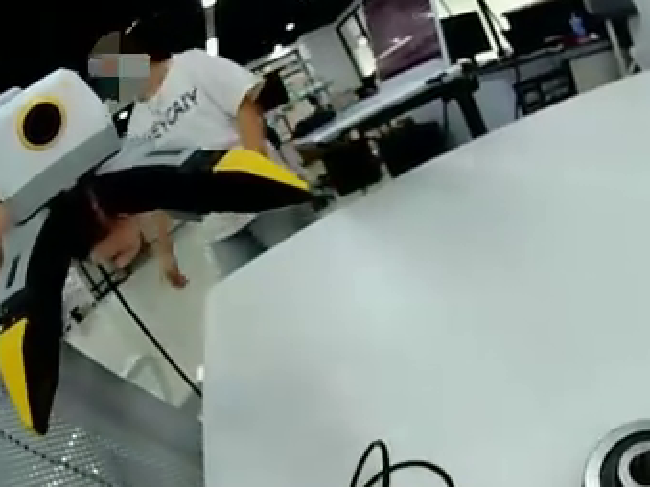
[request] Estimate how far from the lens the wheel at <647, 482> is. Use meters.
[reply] roughly 0.072 m
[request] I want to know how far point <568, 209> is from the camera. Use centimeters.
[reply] roughly 26.0 cm
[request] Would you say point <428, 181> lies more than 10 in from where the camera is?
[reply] yes
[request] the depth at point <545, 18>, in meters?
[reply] roughly 2.072 m
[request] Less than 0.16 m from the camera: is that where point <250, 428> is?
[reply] no
